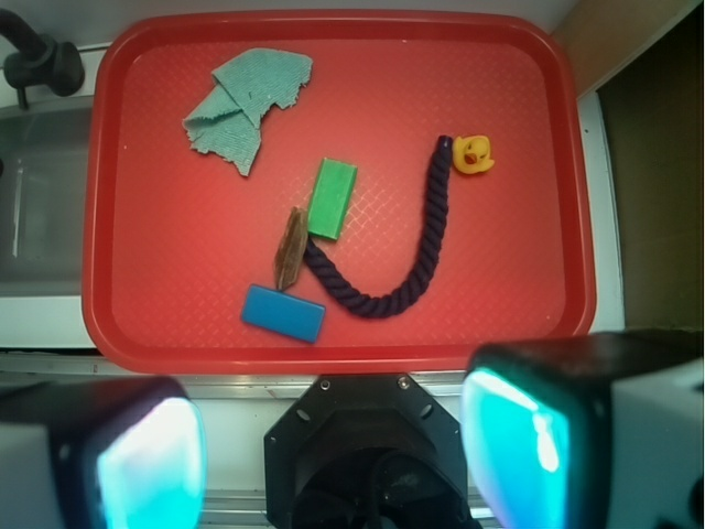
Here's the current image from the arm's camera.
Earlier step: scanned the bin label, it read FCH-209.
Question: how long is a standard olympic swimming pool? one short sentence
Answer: An Olympic swimming pool is 50 metres long.

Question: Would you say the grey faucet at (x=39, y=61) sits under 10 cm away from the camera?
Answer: Nope

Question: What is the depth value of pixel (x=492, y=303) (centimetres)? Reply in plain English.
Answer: It's about 29.3 cm away.

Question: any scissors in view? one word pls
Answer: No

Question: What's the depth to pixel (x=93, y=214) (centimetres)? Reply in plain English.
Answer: The camera is 28.2 cm from pixel (x=93, y=214).

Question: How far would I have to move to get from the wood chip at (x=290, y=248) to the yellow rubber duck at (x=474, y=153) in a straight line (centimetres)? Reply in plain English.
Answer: That's roughly 16.3 cm.

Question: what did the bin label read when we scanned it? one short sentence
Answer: The bin label read FCH-209.

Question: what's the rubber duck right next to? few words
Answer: one end of the dark rope

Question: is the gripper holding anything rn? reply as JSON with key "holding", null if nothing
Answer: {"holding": null}

